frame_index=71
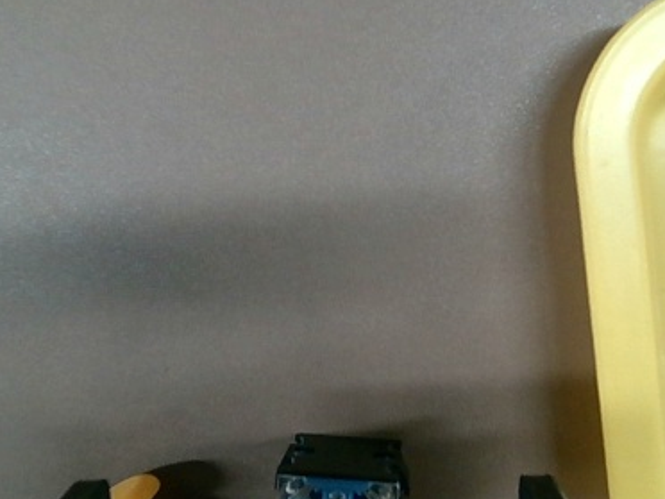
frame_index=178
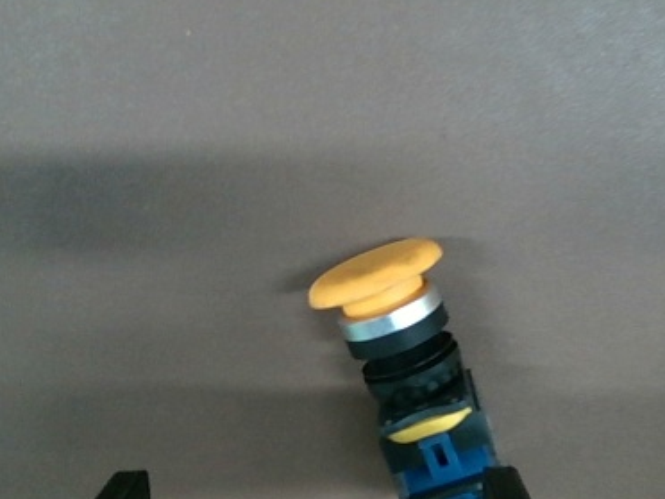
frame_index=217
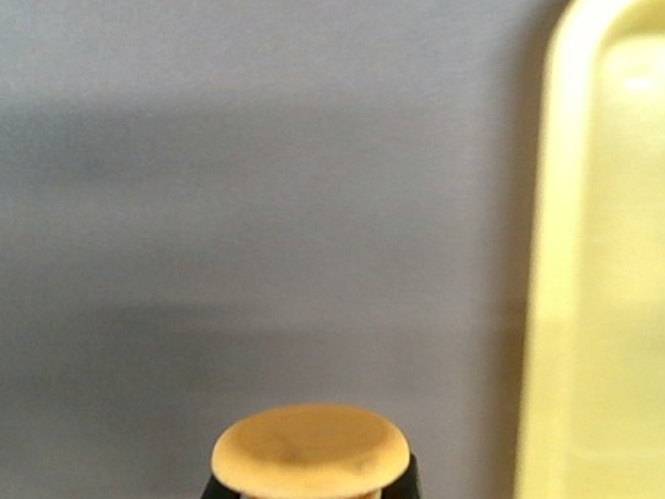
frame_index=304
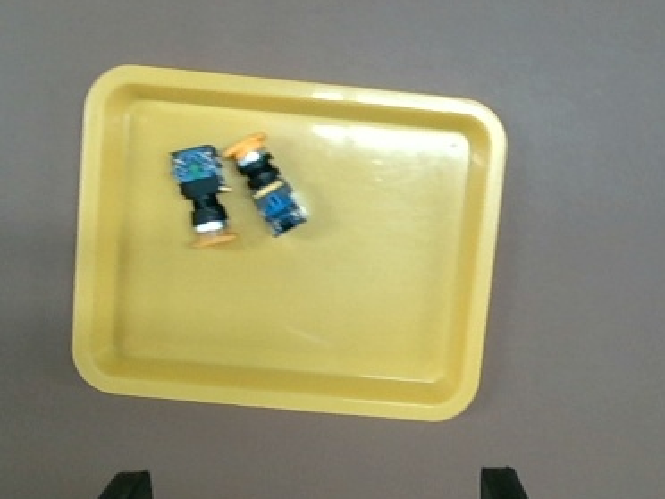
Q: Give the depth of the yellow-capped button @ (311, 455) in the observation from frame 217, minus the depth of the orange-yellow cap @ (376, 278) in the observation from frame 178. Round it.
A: -0.05 metres.
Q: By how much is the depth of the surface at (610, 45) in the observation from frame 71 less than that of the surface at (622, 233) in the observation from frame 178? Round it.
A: 0.04 metres.
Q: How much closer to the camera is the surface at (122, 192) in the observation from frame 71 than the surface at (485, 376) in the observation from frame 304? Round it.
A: 0.38 metres.
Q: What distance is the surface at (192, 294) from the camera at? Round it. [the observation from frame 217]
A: Roughly 0.27 metres.
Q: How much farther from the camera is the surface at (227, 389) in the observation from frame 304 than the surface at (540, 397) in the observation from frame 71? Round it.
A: 0.38 metres.
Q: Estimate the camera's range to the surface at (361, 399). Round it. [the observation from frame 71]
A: Roughly 0.20 metres.
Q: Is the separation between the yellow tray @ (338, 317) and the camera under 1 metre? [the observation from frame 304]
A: Yes.
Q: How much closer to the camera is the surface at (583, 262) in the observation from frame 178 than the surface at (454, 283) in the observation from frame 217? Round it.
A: 0.06 metres.
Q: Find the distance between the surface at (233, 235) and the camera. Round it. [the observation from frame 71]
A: Roughly 0.20 metres.
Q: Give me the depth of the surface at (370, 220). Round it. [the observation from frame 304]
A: Roughly 0.58 metres.
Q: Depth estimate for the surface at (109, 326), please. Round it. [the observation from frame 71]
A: Roughly 0.21 metres.
